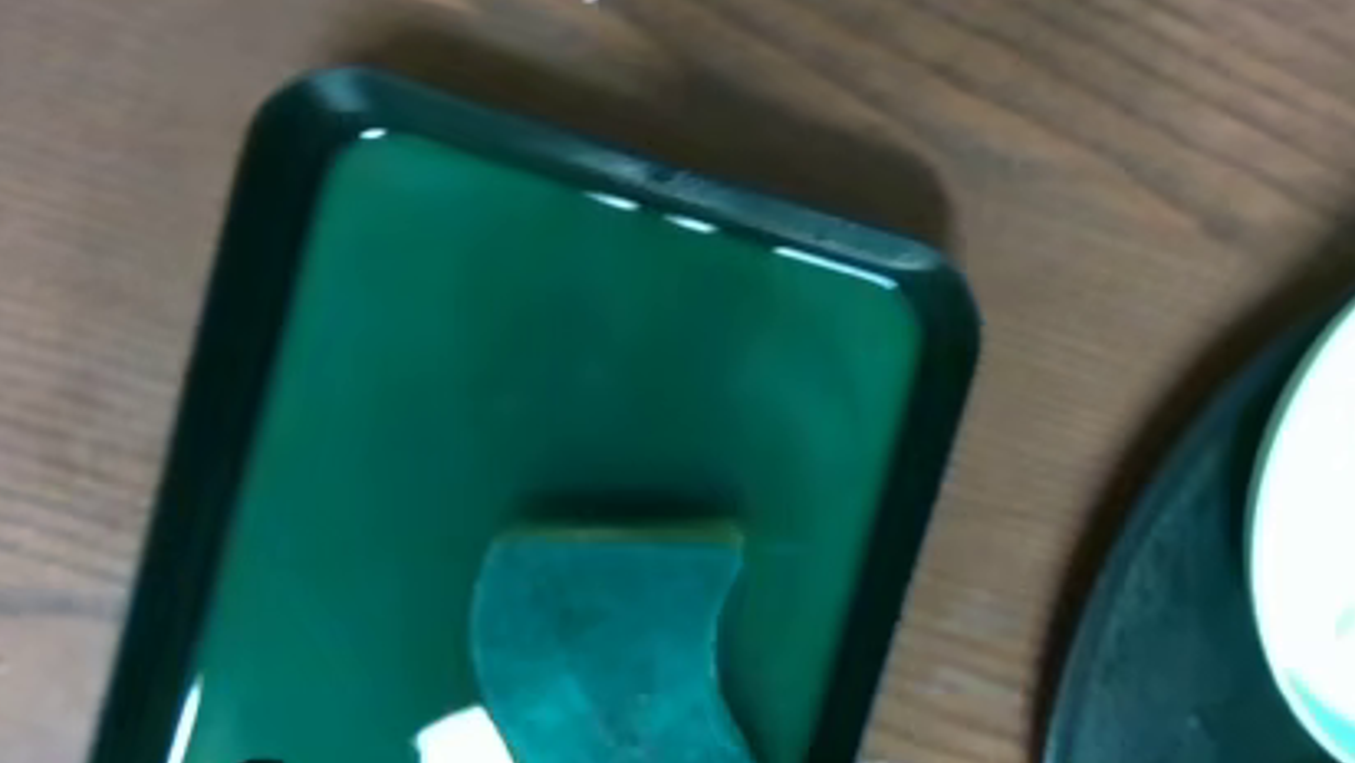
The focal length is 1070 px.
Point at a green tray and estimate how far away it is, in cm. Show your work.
Location: (534, 330)
Edge pixels: (159, 498), (865, 708)
Size in the image = sqrt((865 - 159)^2 + (708 - 498)^2) = 737 px
True size: about 19.4 cm
Depth = focal length * true size / size in the image = 1070 * 19.4 / 737 = 28.2 cm
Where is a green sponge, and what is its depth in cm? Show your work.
Location: (600, 596)
Edge pixels: (514, 753), (736, 726)
Size in the image = sqrt((736 - 514)^2 + (753 - 726)^2) = 224 px
True size: about 6.0 cm
Depth = focal length * true size / size in the image = 1070 * 6.0 / 224 = 28.7 cm
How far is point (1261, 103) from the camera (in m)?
0.33
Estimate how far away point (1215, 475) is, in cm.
32.5
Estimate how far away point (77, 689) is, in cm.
29.4
